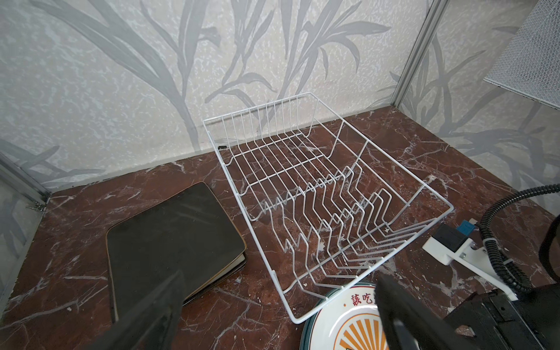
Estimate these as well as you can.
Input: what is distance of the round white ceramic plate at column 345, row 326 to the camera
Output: 31 cm.
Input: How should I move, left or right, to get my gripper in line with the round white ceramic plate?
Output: Right.
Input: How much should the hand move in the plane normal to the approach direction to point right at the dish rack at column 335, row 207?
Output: 14 cm right and 19 cm down.
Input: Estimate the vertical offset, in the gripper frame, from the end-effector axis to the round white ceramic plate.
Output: 25 cm down.
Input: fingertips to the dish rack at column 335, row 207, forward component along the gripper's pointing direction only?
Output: 33 cm.
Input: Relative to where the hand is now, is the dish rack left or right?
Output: Right.
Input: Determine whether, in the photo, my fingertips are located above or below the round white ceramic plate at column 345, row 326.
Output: Above.
